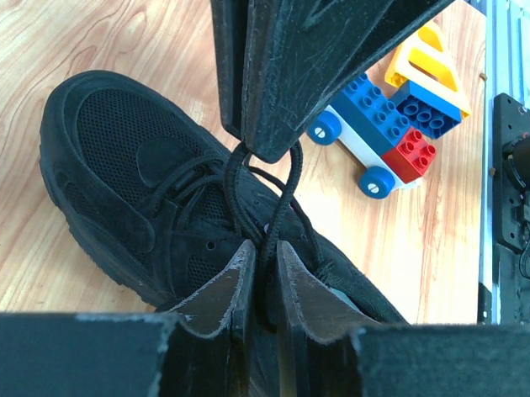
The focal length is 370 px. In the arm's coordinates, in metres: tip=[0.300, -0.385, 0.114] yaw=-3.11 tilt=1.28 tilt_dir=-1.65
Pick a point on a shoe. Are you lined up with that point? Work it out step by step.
Shoe: pixel (162, 208)
Where the gripper would land if lowered vertically: (211, 284)
Error right in the picture ≈ -0.041 m
Error up in the picture ≈ 0.021 m
Picture right, in the arm's axes = (cos(yaw), sin(yaw)) = (cos(-3.11), sin(-3.11)) = (-1.000, -0.032)
Picture up, in the arm's axes = (-sin(yaw), cos(yaw)) = (0.032, -1.000)
Move = error right * picture right + error up * picture up = -0.041 * (-1.000, -0.032) + 0.021 * (0.032, -1.000) = (0.042, -0.020) m
Goal = tip + move = (0.300, -0.385) + (0.042, -0.020) = (0.342, -0.405) m
Distance to move = sqrt(0.042^2 + (-0.020)^2) = 0.047 m
Lined up (within 0.02 m)? 0.047 >= 0.02, so no
